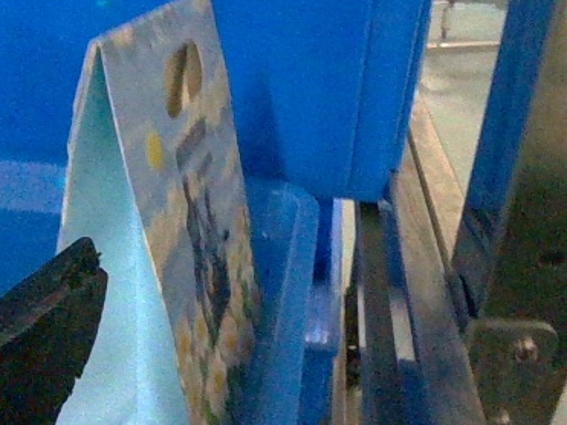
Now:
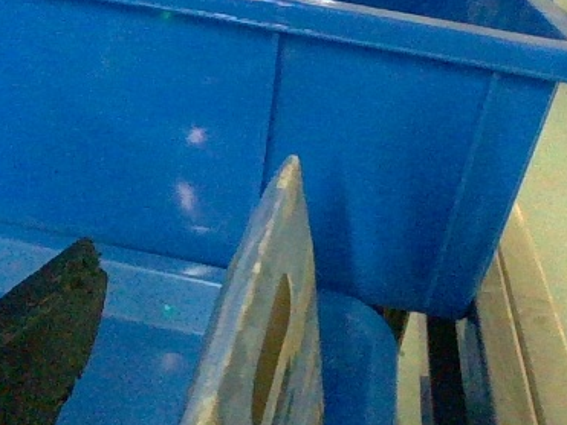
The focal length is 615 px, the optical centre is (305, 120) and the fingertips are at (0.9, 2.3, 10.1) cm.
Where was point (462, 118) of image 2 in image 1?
[356, 7]
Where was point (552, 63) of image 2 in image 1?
out of view
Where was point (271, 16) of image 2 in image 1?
out of view
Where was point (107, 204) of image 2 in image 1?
[65, 115]
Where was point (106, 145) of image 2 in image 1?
[61, 64]
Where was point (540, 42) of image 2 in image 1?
out of view
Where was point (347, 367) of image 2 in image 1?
[278, 236]
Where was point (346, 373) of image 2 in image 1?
[277, 241]
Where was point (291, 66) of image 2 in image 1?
out of view
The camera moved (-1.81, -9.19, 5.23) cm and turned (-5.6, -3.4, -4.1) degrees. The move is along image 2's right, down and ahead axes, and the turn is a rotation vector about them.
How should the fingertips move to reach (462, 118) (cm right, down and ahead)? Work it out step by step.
Same point in image 1: (356, 7)
Lens distortion: small
With the camera's turn undone = (356, 7) rotated by (5.6, 3.4, 4.1) degrees = (405, -52)
Shift in y = -52 - 118 = -170 px
Pixels from centre = -52 - 120 = -172 px
Depth = (focal length × move down - pixels from centre × move ahead) / shift = (615 × (-9.19) - (-172) × 5.23) / (-170) = (-5651.85 - (-899.56)) / (-170) = -4752.29 / (-170) = 28.0 cm
Right of the camera = (x - centre x) × depth / focal length = (462 - 305) × 28.0 / 615 = 7.1 cm
Down from the camera = (y - centre y) × depth / focal length = (118 - 120) × 28.0 / 615 = -0.1 cm
From the fingertips = (right, down, depth) - fingertips = (7.1, -0.1, 28.0) - (0.9, 2.3, 10.1) = (6.2, -2.4, 17.9) cm
Between the fingers? no
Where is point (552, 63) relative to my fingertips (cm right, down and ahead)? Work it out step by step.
Same point in image 1: out of view, so can't triangulate
Depth ≈ 26.2 cm
Right of the camera = (x - centre x) × depth / focal length = (552 - 305) × 26.2 / 615 = 10.5 cm
Down from the camera = (y - centre y) × depth / focal length = (63 - 120) × 26.2 / 615 = -2.4 cm
From the fingertips = (right, down, depth) - fingertips = (10.5, -2.4, 26.2) - (0.9, 2.3, 10.1) = (9.6, -4.7, 16.1) cm
Between the fingers? no
